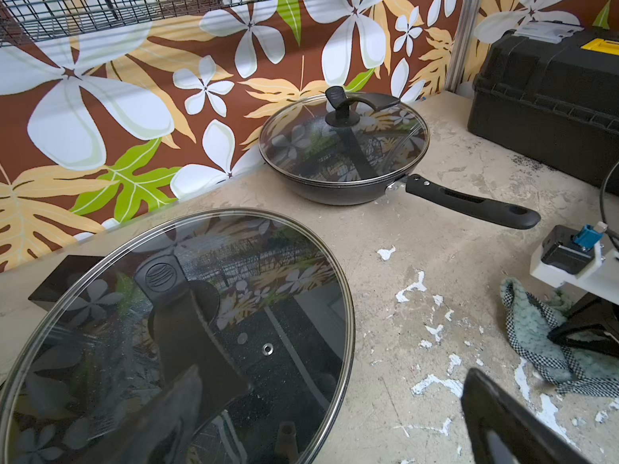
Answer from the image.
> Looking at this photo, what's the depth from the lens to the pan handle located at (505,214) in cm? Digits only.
29.2
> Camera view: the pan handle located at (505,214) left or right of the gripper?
right
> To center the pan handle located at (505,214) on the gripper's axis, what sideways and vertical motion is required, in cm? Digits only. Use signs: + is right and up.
[18.7, -2.6]
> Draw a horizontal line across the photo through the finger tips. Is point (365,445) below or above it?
below
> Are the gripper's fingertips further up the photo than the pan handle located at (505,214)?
no
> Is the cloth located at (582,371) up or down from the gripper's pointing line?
down
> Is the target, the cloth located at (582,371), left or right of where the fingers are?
right
